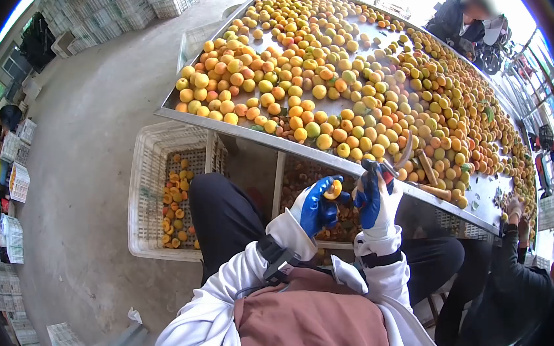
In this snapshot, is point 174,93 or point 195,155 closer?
point 174,93

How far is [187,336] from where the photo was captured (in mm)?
182

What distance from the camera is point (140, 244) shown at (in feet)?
1.997

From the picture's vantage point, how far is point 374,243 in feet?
1.043

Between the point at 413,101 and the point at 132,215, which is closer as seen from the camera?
the point at 413,101

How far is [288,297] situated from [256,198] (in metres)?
0.655

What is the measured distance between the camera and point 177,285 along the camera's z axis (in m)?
0.756

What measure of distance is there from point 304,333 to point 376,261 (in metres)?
0.196

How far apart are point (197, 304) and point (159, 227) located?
2.162ft

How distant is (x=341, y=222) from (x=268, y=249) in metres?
0.443

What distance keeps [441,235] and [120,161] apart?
5.796 ft

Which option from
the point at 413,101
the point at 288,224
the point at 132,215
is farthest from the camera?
the point at 132,215

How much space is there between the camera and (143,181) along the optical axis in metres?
0.695

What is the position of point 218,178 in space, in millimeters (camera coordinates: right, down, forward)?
(-127, 11, 421)

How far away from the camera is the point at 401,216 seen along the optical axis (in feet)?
3.269

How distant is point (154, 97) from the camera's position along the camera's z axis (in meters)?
1.048

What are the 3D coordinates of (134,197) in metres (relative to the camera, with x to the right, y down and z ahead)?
(-0.550, 0.092, 0.630)

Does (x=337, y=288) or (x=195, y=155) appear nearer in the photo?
(x=337, y=288)

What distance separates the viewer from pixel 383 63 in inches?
23.70

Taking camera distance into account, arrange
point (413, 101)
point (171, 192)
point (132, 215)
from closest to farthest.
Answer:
point (413, 101) → point (132, 215) → point (171, 192)

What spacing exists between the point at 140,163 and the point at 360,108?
82.3cm

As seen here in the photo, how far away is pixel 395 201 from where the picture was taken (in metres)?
0.305

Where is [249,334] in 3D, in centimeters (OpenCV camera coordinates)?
(-3.5, 21.3, 20.0)
